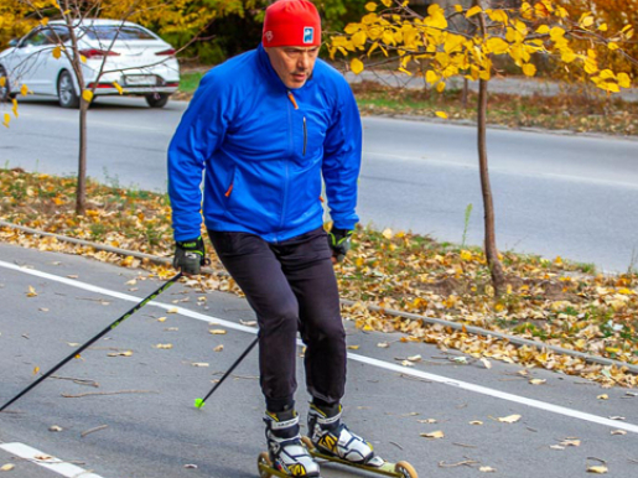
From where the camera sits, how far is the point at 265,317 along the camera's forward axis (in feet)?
18.1

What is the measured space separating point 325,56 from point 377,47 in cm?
2113

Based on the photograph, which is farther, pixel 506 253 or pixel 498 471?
pixel 506 253

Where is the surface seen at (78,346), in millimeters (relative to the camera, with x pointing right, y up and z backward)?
(-1485, -662, -8142)

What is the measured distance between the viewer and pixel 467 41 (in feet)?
28.0

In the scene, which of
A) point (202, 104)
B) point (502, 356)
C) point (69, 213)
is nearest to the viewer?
point (202, 104)

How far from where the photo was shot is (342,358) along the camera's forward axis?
5791 millimetres

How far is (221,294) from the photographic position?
9.87m

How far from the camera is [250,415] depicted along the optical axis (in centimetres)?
683

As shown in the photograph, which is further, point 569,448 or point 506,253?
point 506,253

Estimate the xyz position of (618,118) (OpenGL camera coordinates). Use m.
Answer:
(5.17, 2.08, -22.78)

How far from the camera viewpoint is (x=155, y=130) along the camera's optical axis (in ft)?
69.3

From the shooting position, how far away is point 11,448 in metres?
6.07

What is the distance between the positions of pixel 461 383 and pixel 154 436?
78.6 inches

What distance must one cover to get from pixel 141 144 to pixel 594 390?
12.6 metres

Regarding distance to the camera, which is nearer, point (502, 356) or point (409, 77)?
point (502, 356)

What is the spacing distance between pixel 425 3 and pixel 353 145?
119 feet

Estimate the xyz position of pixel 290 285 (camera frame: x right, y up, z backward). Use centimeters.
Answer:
(-12, -20, -574)

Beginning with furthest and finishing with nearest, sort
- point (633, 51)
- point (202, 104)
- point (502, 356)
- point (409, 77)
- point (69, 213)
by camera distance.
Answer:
point (633, 51)
point (69, 213)
point (409, 77)
point (502, 356)
point (202, 104)

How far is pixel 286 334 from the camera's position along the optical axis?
5.52 meters

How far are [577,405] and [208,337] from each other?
8.23ft

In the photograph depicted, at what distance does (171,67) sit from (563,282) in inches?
664

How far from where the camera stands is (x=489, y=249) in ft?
31.7
